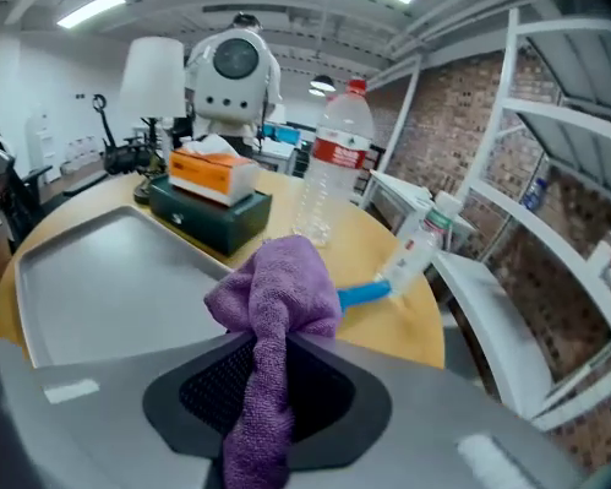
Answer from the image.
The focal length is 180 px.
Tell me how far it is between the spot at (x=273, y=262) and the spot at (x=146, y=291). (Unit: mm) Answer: About 212 mm.
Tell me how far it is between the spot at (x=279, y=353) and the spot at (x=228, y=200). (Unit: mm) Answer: About 267 mm.
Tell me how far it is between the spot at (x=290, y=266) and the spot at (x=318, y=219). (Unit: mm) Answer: About 282 mm.
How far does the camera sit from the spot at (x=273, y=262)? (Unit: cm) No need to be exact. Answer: About 11 cm.
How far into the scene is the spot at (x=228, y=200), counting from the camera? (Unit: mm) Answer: About 290 mm.
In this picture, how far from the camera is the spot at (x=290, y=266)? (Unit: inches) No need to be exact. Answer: About 5 in.
